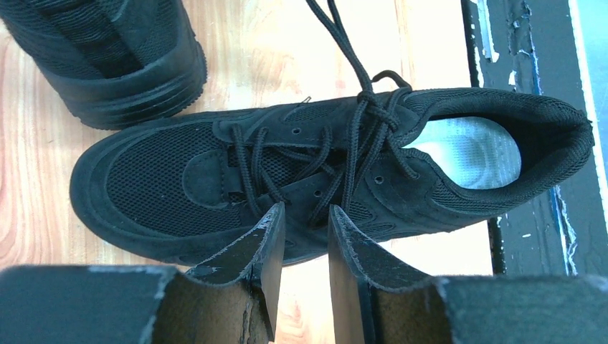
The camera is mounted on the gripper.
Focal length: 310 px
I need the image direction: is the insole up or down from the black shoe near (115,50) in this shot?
Down.
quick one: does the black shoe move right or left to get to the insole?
Right.
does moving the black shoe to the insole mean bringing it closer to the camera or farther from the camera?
Farther.
